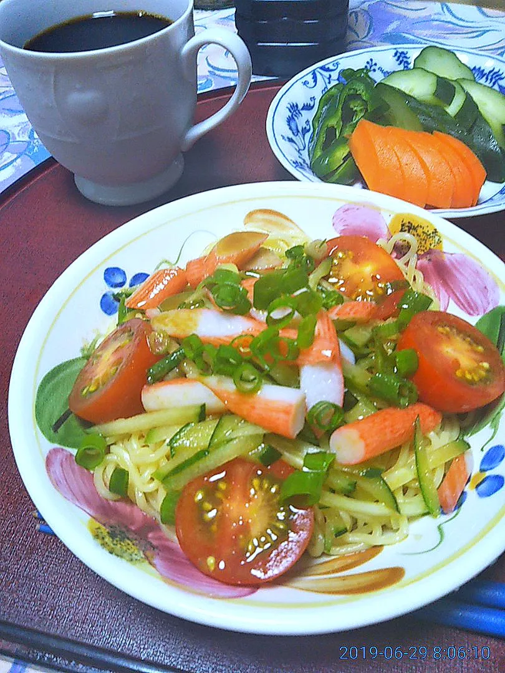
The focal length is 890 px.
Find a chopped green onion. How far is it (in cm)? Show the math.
Position in the image: (393, 389)
Endpoints: (368, 381), (417, 397)
Apparent size = sqrt((417 - 368)^2 + (397 - 381)^2) = 52 px
True size ≈ 2.0 cm
Depth = focal length * true size / apparent size = 890 * 2.0 / 52 = 34.2 cm
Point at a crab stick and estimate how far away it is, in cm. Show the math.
Position in the image: (207, 324)
Endpoints: (151, 321), (263, 328)
Apparent size = sqrt((263 - 151)^2 + (328 - 321)^2) = 112 px
True size ≈ 4.7 cm
Depth = focal length * true size / apparent size = 890 * 4.7 / 112 = 37.3 cm
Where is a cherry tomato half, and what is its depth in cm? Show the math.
Position in the image: (241, 523)
Endpoints: (177, 503), (307, 543)
Apparent size = sqrt((307 - 177)^2 + (543 - 503)^2) = 136 px
True size ≈ 5.0 cm
Depth = focal length * true size / apparent size = 890 * 5.0 / 136 = 32.7 cm
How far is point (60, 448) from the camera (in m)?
0.35
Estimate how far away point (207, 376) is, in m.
0.36
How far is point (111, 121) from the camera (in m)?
0.45
